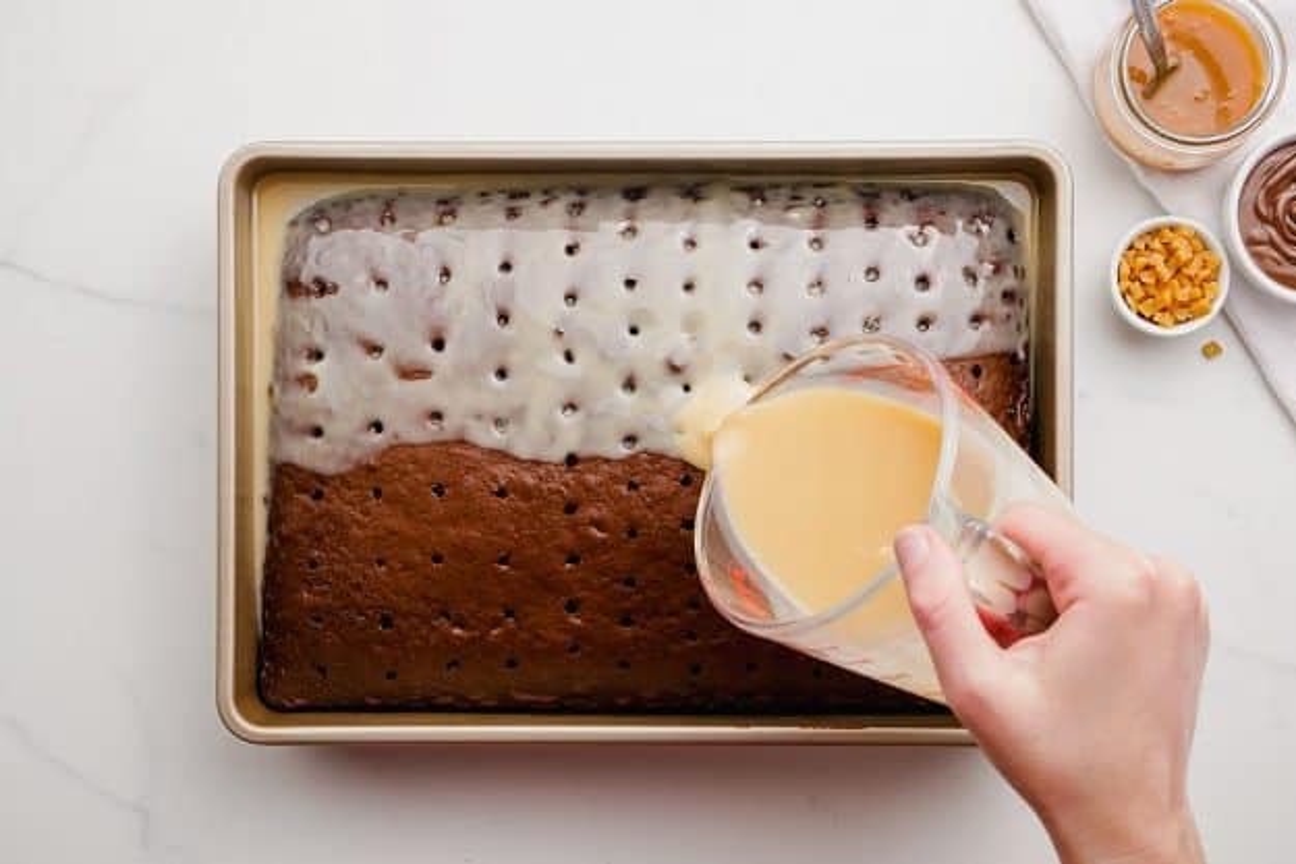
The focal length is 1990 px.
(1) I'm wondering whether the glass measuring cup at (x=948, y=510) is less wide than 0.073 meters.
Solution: No.
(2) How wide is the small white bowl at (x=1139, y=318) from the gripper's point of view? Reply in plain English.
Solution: Probably around 0.053 meters.
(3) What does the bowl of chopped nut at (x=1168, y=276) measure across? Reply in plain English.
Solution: Something like 0.052 meters.
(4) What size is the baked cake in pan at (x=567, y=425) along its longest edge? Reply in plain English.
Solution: I'd put the baked cake in pan at (x=567, y=425) at 0.349 meters.
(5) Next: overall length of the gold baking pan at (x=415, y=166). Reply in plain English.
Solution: Around 0.369 meters, longest side.
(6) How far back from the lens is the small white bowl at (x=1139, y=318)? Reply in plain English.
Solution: Estimated at 0.877 meters.
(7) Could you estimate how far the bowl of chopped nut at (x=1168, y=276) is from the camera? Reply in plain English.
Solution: Its depth is about 0.874 meters.
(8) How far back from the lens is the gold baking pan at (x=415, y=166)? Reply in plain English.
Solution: 0.845 meters, roughly.
